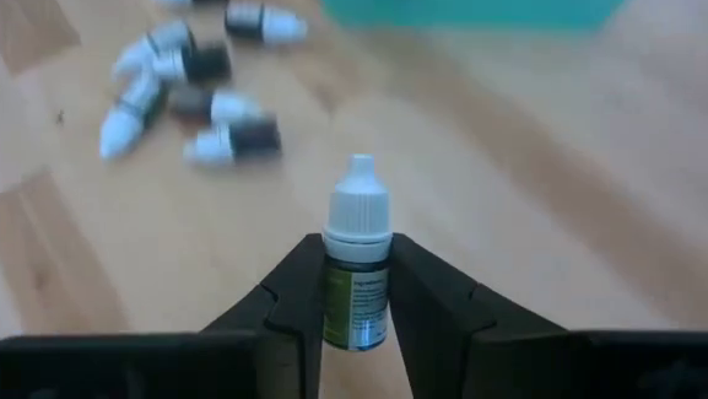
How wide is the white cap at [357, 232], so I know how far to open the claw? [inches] 0.6 in.
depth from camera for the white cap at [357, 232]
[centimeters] 9.4 cm.
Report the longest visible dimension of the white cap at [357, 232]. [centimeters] 2.7 cm.
